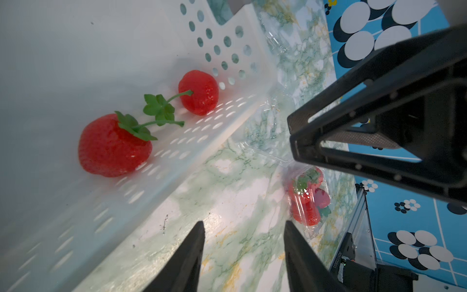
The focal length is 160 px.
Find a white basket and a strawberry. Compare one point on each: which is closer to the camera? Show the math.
White basket: at (88, 54), depth: about 12.0 cm
Strawberry: at (197, 81), depth: about 15.4 cm
Compare the depths: 12.0 < 15.4
Answer: white basket
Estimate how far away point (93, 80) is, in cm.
12.2
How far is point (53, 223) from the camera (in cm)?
10.4
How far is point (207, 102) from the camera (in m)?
0.16
